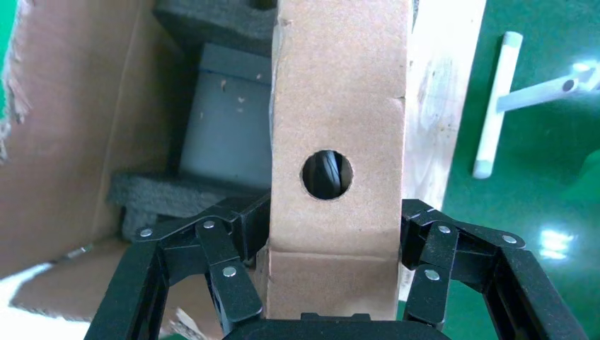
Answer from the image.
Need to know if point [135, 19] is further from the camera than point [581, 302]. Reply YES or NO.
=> NO
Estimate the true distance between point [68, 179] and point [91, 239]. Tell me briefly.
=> About 9.4 cm.
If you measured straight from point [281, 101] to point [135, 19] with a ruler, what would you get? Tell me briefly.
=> Straight line: 35.9 cm.
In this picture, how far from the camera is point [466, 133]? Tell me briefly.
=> Maybe 114.9 cm.
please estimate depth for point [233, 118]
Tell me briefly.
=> 49.8 cm, roughly.
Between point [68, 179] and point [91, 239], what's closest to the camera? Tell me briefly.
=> Point [68, 179].
